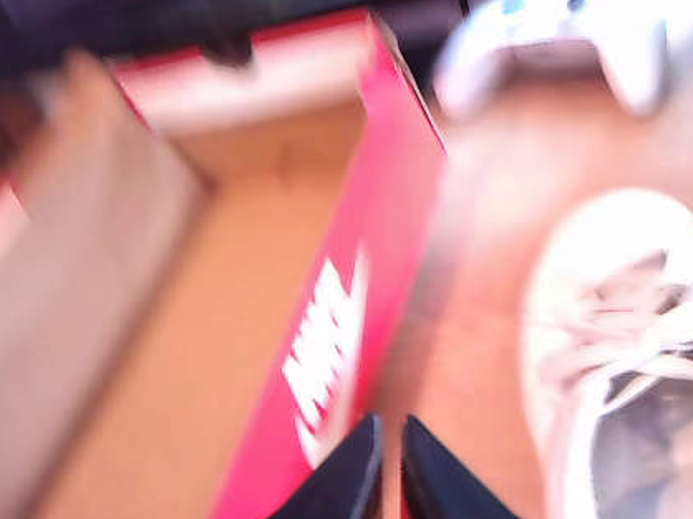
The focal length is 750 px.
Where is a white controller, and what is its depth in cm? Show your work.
Position in the image: (554, 22)
Endpoints: (446, 45), (664, 41)
Size in the image = √((664 − 446)² + (45 − 41)²) = 218 px
True size ≈ 14.9 cm
Distance from the camera = focal length × true size / size in the image = 750 × 14.9 / 218 = 51.3 cm
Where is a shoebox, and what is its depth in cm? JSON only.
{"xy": [145, 342], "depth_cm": 50.3}
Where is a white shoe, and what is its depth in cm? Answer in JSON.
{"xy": [654, 378], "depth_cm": 24.8}
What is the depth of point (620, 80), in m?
0.455
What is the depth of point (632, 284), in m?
0.340
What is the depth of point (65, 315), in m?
0.475
